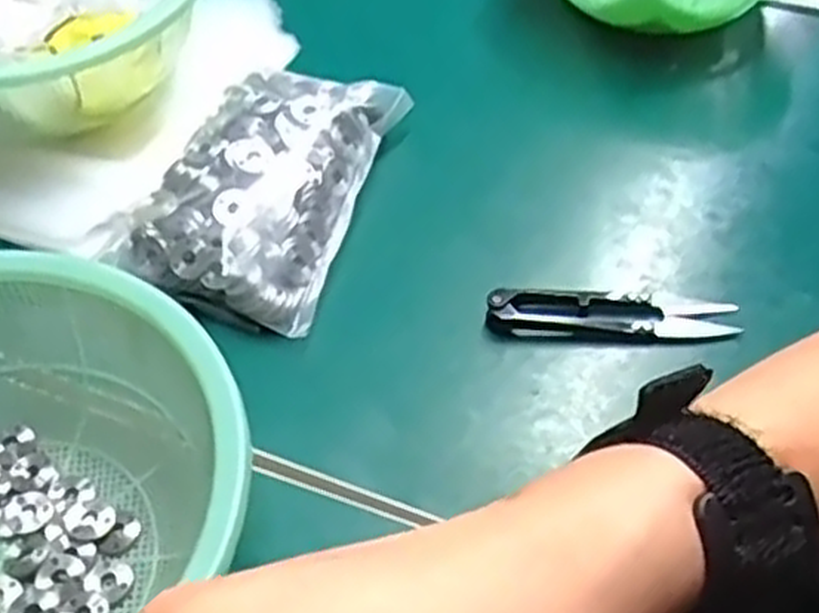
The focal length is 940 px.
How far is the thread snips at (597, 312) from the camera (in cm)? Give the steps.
Endpoints: (485, 317), (738, 326)
Real span ≈ 10.7 cm
Apparent span = √((738 − 485)² + (326 − 317)²) = 253 px
Distance = focal length × real span ÷ apparent span = 940 × 10.7 ÷ 253 = 39.8 cm
